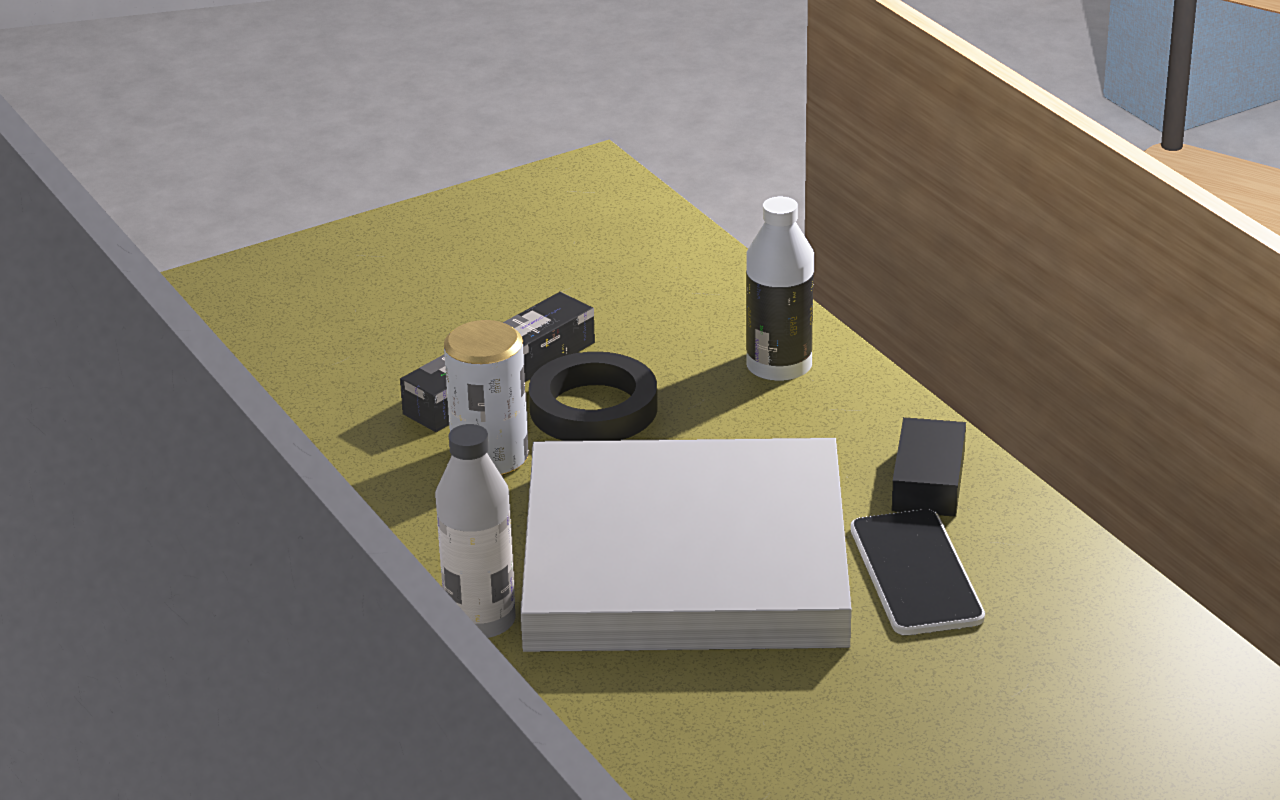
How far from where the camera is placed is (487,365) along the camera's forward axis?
2.311 meters

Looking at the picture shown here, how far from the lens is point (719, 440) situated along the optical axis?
2.348 metres

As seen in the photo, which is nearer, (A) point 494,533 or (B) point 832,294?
(A) point 494,533

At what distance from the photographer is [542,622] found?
2.159m

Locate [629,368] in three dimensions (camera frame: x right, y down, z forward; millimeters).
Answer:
(-9, -28, 2472)

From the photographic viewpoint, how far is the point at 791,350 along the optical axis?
8.134 ft

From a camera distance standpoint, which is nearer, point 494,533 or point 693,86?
point 494,533

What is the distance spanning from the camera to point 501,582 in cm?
217.1

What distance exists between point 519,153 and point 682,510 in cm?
241.8

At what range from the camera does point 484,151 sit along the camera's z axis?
4.627 metres

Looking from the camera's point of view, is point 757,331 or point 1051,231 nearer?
point 757,331

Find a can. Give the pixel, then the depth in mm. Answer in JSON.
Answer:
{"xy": [489, 387], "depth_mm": 2323}

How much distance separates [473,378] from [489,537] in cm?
21.7

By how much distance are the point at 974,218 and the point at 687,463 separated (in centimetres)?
60.8

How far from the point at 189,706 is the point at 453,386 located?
506mm

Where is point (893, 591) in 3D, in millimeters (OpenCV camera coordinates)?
(202, 153, 2217)

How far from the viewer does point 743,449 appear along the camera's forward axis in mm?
2336

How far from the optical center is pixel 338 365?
2531 mm

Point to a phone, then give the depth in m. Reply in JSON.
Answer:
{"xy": [917, 572], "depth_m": 2.237}
